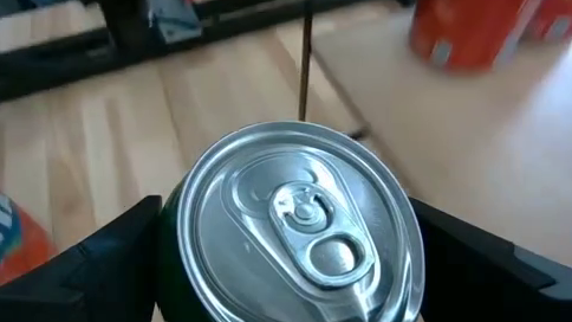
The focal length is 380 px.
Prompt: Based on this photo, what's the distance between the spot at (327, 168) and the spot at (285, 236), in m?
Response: roughly 0.022 metres

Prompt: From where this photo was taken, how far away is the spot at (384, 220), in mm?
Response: roughly 92 millimetres

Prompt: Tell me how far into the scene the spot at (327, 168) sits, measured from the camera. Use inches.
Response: roughly 3.8 inches

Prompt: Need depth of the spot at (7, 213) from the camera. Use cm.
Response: roughly 26.3 centimetres

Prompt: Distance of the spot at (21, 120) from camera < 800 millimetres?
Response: yes

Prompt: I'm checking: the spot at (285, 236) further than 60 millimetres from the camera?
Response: yes

